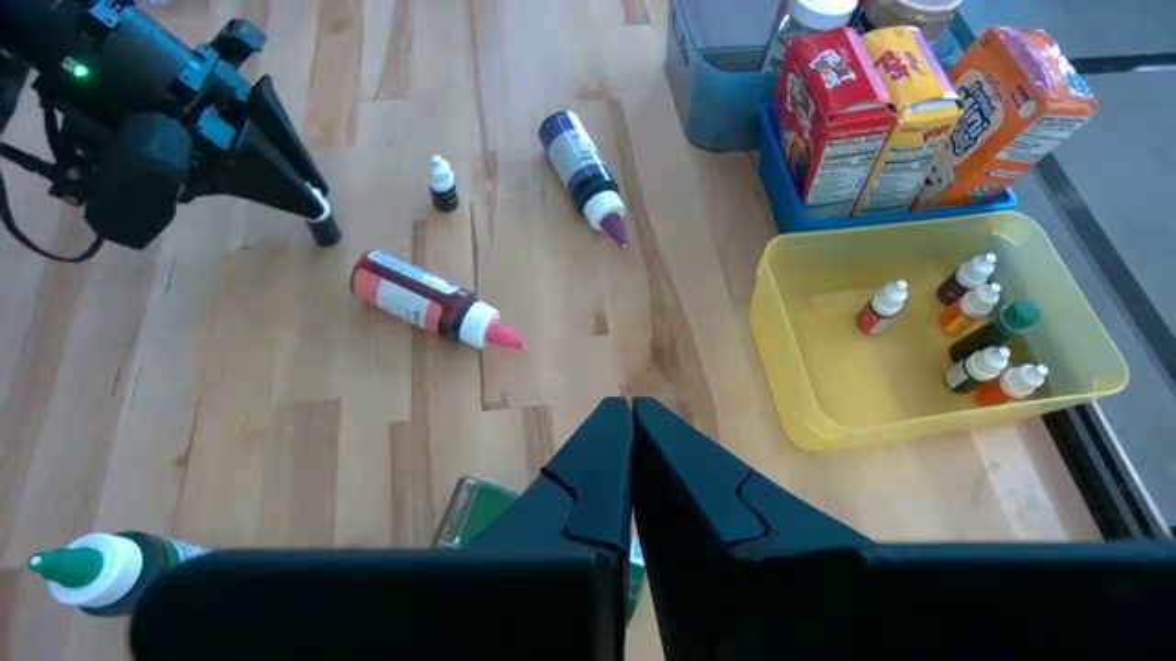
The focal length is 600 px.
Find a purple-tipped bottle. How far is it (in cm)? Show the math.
Location: (574, 155)
Endpoints: (569, 192), (608, 168)
Size in the image = √((608 - 569)² + (192 - 168)²) = 46 px
Actual size ≈ 3.3 cm
Depth = focal length · actual size / size in the image = 600 · 3.3 / 46 = 43.0 cm
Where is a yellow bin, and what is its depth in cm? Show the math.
Location: (859, 392)
Endpoints: (760, 350), (1083, 299)
Size in the image = √((1083 - 760)² + (350 - 299)²) = 327 px
Actual size ≈ 19.0 cm
Depth = focal length · actual size / size in the image = 600 · 19.0 / 327 = 34.9 cm
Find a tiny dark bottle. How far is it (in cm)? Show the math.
Location: (443, 182)
Endpoints: (436, 154), (447, 212)
Size in the image = √((447 - 436)² + (212 - 154)²) = 59 px
Actual size ≈ 4.3 cm
Depth = focal length · actual size / size in the image = 600 · 4.3 / 59 = 43.7 cm
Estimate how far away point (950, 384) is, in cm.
38.5
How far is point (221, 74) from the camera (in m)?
0.325
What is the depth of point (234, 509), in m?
0.340
